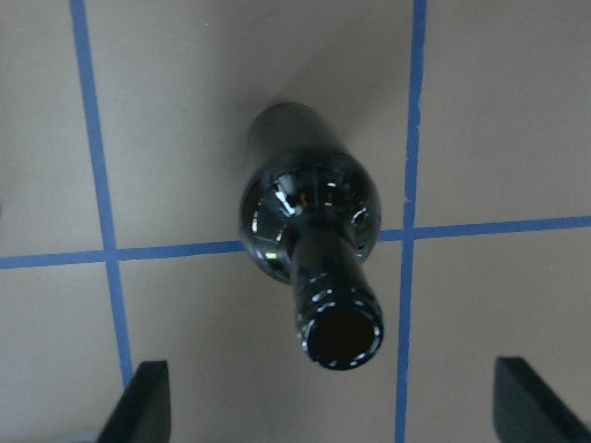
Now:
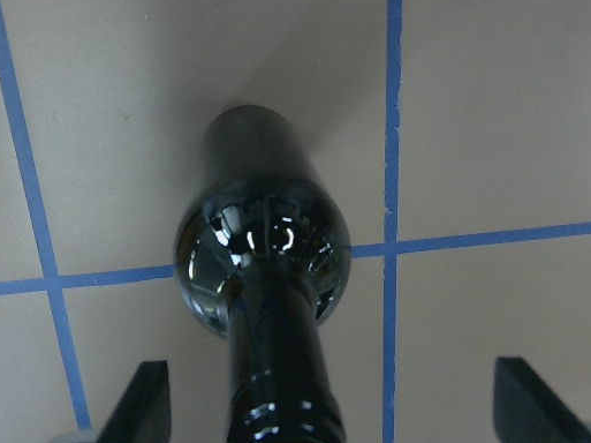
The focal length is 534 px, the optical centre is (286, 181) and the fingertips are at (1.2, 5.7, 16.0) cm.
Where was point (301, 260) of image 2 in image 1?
[345, 211]
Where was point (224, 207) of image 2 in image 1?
[279, 175]
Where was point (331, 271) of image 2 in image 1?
[363, 232]
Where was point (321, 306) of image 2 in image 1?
[355, 256]
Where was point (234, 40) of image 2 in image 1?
[279, 47]
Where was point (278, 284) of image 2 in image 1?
[326, 229]
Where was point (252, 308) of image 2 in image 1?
[308, 239]
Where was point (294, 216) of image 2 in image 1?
[338, 182]
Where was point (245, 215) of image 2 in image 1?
[298, 180]
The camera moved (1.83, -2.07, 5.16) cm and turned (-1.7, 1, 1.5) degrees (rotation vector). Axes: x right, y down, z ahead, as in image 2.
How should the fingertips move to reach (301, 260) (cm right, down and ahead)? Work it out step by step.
Match in image 1: (345, 211)
Lens distortion: small
Without the rotation = (345, 211) rotated by (1.7, -1, -1.5) degrees = (336, 194)
Disparity in y = 194 - 260 = -66 px
Pixels from centre = 194 - 181 = 13 px
Depth = (focal length * move down - pixels from centre * move ahead) / disparity = (534 * (-2.07) - 13 * 5.16) / (-66) = (-1105.38 - 67.08) / (-66) = -1172.46 / (-66) = 17.8 cm
Right of the camera = (x - centre x) * depth / focal length = (301 - 286) * 17.8 / 534 = 0.5 cm
Down from the camera = (y - centre y) * depth / focal length = (260 - 181) * 17.8 / 534 = 2.6 cm
From the fingertips = (right, down, depth) - fingertips = (0.5, 2.6, 17.8) - (1.2, 5.7, 16.0) = (-0.7, -3.1, 1.8) cm
Is that point where the fingertips would close? no
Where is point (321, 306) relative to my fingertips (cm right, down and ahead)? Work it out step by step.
Match in image 1: (355, 256)
Lens distortion: small
Without the rotation = (355, 256) rotated by (1.7, -1, -1.5) degrees = (347, 238)
Disparity in y = 238 - 306 = -68 px
Pixels from centre = 238 - 181 = 57 px
Depth = (focal length * move down - pixels from centre * move ahead) / disparity = (534 * (-2.07) - 57 * 5.16) / (-68) = (-1105.38 - 294.12) / (-68) = -1399.5 / (-68) = 20.6 cm
Right of the camera = (x - centre x) * depth / focal length = (321 - 286) * 20.6 / 534 = 1.4 cm
Down from the camera = (y - centre y) * depth / focal length = (306 - 181) * 20.6 / 534 = 4.8 cm
From the fingertips = (right, down, depth) - fingertips = (1.4, 4.8, 20.6) - (1.2, 5.7, 16.0) = (0.2, -0.9, 4.6) cm
Is that point where the fingertips would close? no
